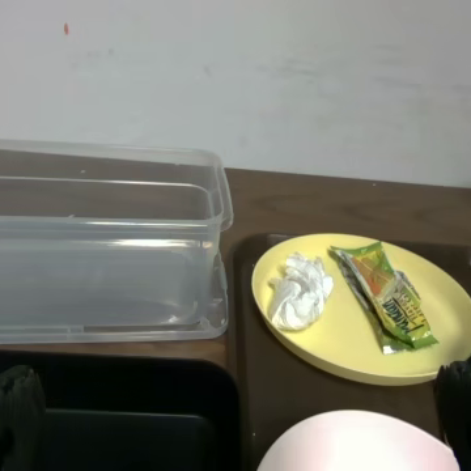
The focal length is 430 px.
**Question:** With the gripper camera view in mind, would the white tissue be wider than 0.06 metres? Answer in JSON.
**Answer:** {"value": false}

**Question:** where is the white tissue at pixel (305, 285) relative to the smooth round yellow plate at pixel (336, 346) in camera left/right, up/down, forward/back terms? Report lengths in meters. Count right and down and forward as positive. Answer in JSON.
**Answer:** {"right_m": -0.019, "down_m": -0.042, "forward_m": 0.028}

